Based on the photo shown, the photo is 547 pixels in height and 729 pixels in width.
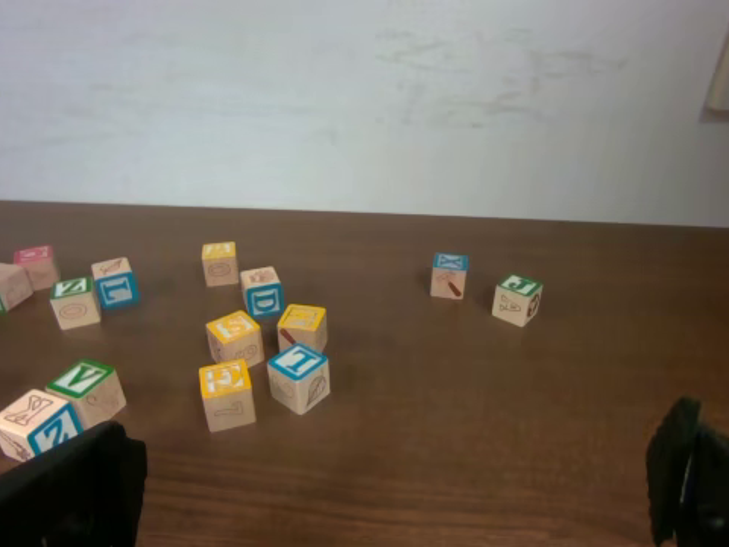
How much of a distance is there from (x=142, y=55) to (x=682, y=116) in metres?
0.612

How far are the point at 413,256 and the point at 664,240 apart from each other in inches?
11.98

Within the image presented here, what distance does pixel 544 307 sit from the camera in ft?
1.471

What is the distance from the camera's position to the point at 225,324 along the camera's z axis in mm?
370

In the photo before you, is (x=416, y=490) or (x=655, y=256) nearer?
(x=416, y=490)

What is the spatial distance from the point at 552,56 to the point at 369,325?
1.164 feet

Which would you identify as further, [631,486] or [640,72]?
[640,72]

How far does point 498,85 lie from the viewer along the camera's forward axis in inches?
21.37

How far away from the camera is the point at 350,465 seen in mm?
297

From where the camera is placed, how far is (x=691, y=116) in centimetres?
54.2

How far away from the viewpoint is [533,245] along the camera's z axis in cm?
56.2

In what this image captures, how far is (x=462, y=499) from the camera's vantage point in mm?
278

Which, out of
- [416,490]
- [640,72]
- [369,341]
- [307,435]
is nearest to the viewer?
[416,490]

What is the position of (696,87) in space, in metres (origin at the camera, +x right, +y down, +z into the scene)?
(0.362, -0.203, 0.527)

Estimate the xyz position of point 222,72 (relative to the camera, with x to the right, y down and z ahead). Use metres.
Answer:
(-0.161, -0.228, 0.558)

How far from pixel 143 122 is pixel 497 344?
1.589ft

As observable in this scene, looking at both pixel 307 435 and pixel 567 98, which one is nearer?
pixel 307 435

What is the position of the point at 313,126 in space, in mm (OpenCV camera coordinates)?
(-60, -173, 581)

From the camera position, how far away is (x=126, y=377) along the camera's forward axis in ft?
1.190

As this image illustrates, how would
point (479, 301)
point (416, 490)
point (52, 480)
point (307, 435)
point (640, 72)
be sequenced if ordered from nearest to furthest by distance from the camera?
point (52, 480) → point (416, 490) → point (307, 435) → point (479, 301) → point (640, 72)

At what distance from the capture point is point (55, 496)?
0.230 feet

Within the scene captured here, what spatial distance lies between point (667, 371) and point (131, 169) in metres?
0.621

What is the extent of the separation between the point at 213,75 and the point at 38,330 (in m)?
0.326
